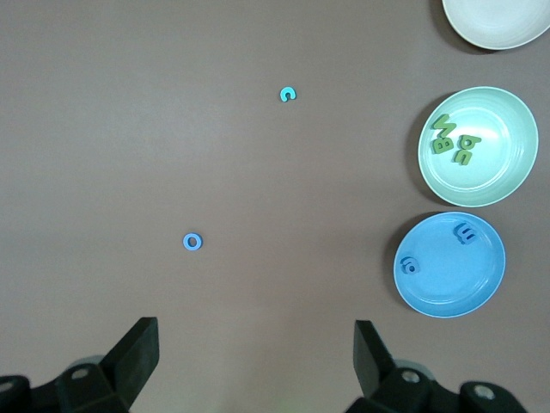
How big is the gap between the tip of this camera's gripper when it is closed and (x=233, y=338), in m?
0.52

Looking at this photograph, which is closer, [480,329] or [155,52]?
[155,52]

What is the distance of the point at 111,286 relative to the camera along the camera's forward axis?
2.072 ft

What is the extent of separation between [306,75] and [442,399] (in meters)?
0.54

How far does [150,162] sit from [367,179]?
385mm

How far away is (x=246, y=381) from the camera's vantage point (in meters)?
0.66

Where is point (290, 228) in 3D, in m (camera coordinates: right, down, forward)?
(0.022, 0.033, 0.606)

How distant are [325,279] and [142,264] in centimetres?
34.4

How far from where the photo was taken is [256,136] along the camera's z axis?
0.58 meters

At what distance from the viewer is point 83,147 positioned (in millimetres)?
586

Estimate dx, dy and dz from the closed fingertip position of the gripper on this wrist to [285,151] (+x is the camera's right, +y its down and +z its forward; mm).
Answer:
(24, -164, 418)

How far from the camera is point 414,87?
0.56m

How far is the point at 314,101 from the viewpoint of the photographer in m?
0.57

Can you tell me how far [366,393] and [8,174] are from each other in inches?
28.11

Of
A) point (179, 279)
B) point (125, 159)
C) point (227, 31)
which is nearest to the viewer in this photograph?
point (227, 31)

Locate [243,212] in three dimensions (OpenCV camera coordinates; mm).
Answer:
(-61, 5, 603)

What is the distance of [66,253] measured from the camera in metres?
0.62

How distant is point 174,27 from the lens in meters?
0.55

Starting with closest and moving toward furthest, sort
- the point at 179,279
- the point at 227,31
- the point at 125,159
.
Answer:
the point at 227,31 → the point at 125,159 → the point at 179,279

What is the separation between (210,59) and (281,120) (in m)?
0.15

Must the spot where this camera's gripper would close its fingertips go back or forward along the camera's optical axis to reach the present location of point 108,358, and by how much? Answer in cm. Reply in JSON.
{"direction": "back", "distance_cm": 4.4}

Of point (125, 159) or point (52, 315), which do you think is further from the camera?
point (52, 315)

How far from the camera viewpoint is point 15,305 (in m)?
0.64

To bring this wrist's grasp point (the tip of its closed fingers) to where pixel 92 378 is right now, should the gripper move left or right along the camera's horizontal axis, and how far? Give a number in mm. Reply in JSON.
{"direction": "left", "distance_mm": 49}

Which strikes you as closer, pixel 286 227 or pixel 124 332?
pixel 286 227

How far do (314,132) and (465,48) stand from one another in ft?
0.93

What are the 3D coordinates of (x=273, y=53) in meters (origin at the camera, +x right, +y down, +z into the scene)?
(-0.007, -0.261, 0.554)
